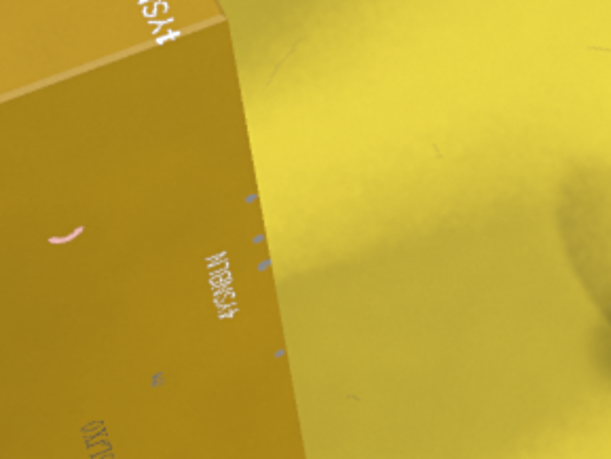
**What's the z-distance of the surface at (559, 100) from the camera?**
Approx. 58.8 centimeters

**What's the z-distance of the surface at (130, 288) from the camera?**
Approx. 41.2 centimeters

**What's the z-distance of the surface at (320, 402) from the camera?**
Approx. 54.8 centimeters

